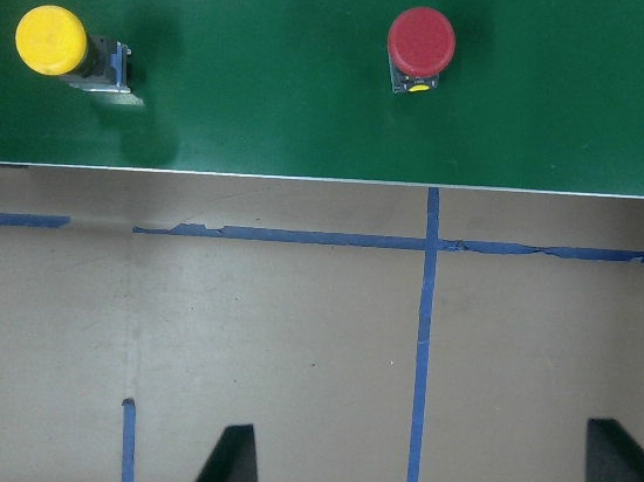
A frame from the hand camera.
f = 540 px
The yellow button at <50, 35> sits 304 mm from the camera.
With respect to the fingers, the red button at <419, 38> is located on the right.
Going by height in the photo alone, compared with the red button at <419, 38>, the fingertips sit lower.
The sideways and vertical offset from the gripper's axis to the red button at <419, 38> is 13 mm right and 157 mm up.
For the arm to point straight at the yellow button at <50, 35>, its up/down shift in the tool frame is 154 mm up.
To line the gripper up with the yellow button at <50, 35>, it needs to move 196 mm left.
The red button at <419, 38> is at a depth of 323 mm.
